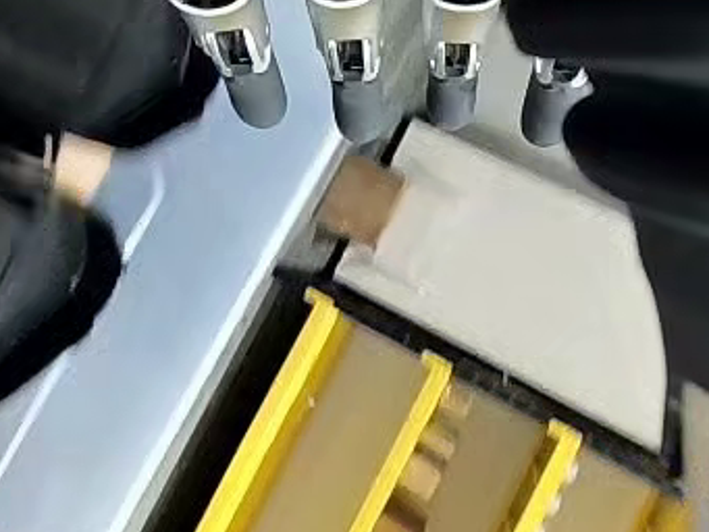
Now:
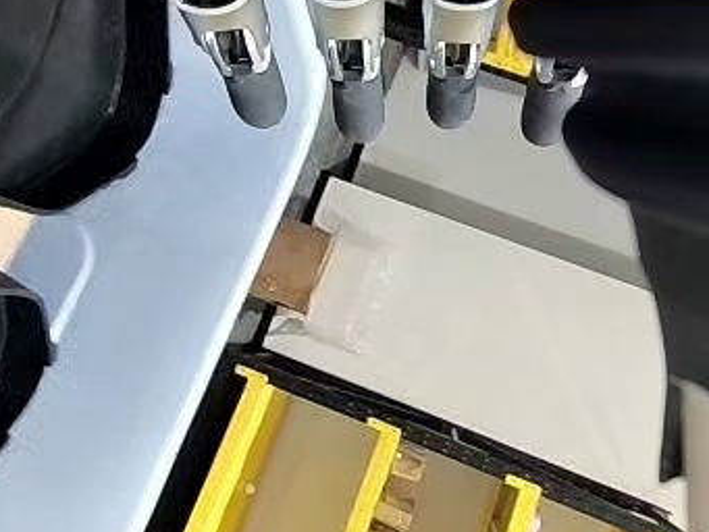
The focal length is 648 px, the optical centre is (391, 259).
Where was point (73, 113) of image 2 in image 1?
[143, 69]
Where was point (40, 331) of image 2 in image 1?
[113, 248]
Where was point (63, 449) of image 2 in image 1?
[131, 343]
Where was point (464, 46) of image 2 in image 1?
on the gripper
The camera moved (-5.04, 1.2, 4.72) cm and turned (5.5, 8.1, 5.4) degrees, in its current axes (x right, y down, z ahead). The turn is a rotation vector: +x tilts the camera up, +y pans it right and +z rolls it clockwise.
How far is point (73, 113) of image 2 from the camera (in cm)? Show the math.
In image 1: (143, 69)
Lens distortion: small
Corrected for the turn = (143, 69) rotated by (-5.5, -8.1, -5.4) degrees = (23, 154)
Shift in x = 23 - 73 = -50 px
Pixels from centre = 23 - 391 = -368 px
Depth = (focal length × move right - pixels from centre × move ahead) / shift = (648 × (-5.04) - (-368) × 4.72) / (-50) = (-3265.92 - (-1736.96)) / (-50) = -1528.96 / (-50) = 30.6 cm
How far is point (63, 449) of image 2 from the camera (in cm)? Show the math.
In image 1: (131, 343)
Lens distortion: small
Corrected for the turn = (131, 343) rotated by (-5.5, -8.1, -5.4) degrees = (24, 447)
Shift in x = 24 - 63 = -39 px
Pixels from centre = 24 - 391 = -367 px
Depth = (focal length × move right - pixels from centre × move ahead) / shift = (648 × (-5.04) - (-367) × 4.72) / (-39) = (-3265.92 - (-1732.24)) / (-39) = -1533.68 / (-39) = 39.3 cm
